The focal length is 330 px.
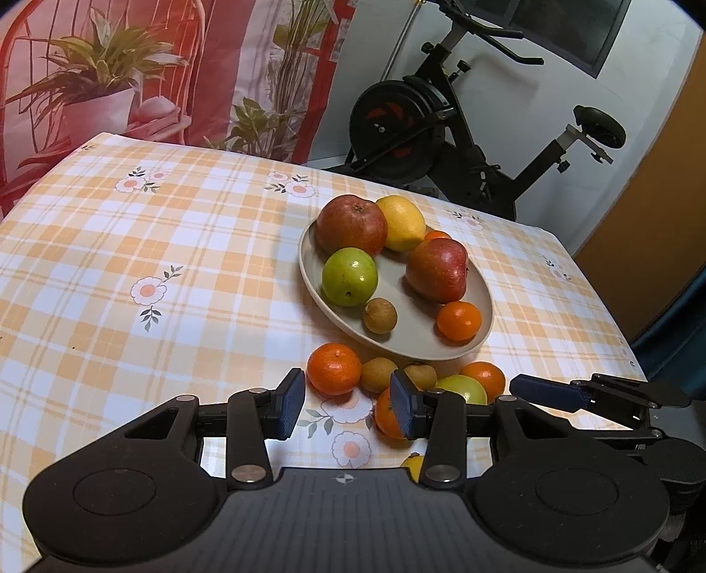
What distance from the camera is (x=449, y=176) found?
121.4 cm

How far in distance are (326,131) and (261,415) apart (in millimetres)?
1563

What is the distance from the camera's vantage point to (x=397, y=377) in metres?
0.133

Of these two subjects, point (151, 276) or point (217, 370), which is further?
point (151, 276)

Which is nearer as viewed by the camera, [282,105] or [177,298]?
[177,298]

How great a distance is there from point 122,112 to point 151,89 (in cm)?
7.0

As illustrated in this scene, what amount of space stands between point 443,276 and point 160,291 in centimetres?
23.8

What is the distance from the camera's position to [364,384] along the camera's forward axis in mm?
228

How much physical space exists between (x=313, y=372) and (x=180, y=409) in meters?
0.130

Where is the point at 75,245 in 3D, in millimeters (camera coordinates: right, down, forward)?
(-256, -51, 233)

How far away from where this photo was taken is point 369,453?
0.665 ft

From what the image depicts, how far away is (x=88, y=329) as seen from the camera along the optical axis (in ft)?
0.629

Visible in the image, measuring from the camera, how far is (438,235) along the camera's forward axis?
0.336m

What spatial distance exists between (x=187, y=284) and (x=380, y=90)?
1.330 m

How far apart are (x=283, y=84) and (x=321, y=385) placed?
2.647 ft

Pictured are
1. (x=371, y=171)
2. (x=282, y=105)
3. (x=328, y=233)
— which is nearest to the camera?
(x=328, y=233)

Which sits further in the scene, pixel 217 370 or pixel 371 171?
pixel 371 171

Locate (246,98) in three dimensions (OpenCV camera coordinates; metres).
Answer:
(-0.234, -0.478, 0.654)

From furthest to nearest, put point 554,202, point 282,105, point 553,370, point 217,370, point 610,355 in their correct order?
point 554,202 > point 282,105 > point 610,355 > point 553,370 > point 217,370

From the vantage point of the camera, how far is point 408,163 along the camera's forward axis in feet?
4.227

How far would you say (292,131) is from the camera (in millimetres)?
873

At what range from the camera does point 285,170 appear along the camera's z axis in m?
0.421

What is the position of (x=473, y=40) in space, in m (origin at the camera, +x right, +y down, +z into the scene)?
(0.577, -1.161, 1.055)
